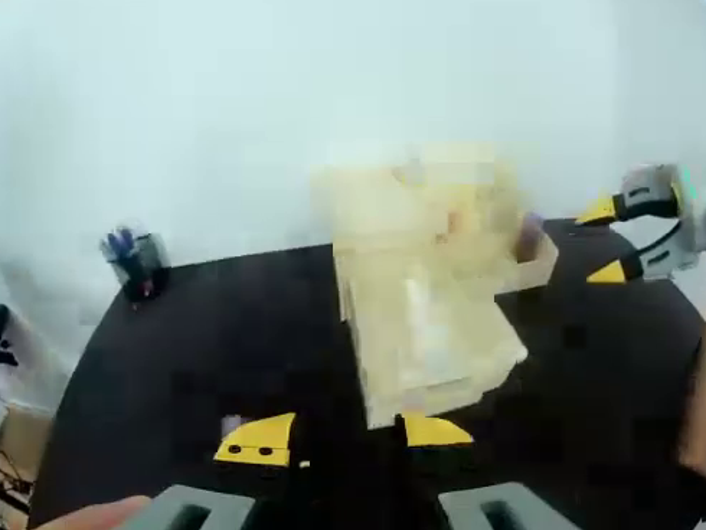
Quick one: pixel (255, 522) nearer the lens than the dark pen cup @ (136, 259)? yes
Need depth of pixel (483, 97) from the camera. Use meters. Depth: 0.451 meters.
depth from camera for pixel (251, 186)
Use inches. 19.5 inches, roughly.
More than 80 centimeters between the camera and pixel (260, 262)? no
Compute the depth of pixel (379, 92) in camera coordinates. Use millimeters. Depth: 436 millimeters.
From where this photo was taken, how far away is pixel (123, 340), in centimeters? Maybe 38.3 centimeters.
